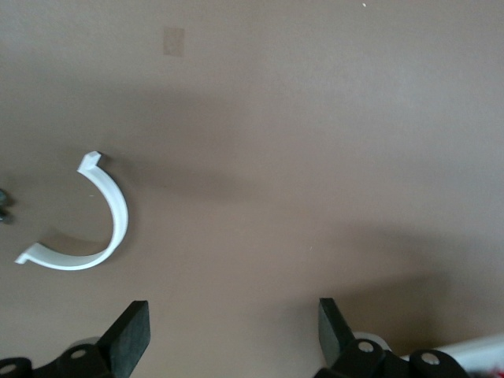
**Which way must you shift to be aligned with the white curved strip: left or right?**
Left

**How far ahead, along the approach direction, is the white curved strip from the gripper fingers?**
25.2 cm

